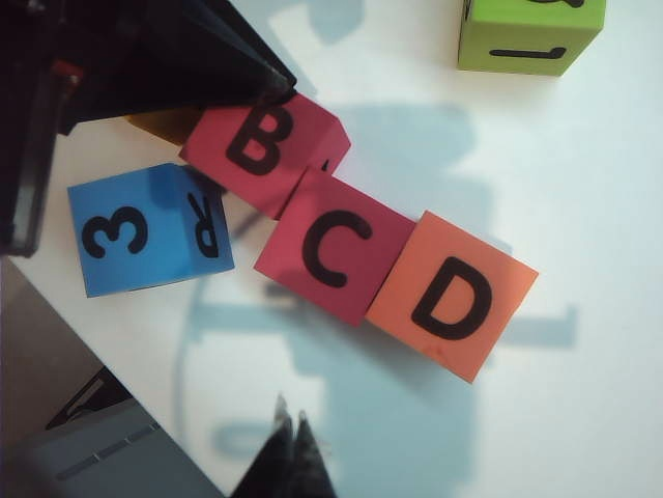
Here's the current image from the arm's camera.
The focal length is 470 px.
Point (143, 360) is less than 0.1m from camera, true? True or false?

False

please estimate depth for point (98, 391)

The camera is 0.969m from point (98, 391).

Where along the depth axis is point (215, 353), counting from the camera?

0.252m.

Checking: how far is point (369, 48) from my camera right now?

0.242m or so.

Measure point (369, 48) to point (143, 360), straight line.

Estimated: 0.204m.

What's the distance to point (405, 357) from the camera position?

Estimated at 0.238m.

